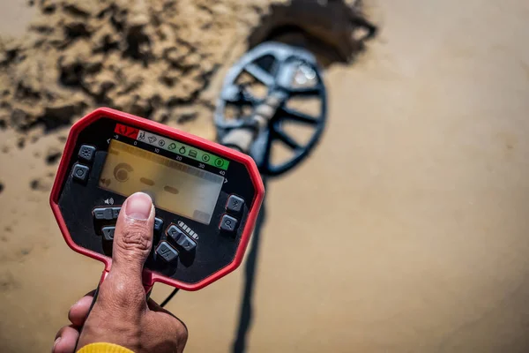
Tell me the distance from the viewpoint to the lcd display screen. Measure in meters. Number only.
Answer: 0.421
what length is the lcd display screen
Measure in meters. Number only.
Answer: 0.082
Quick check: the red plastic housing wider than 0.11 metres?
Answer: yes
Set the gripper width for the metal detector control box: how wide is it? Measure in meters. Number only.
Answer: 0.141
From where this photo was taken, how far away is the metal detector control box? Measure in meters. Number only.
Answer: 0.422
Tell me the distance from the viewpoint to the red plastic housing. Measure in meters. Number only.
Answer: 0.412
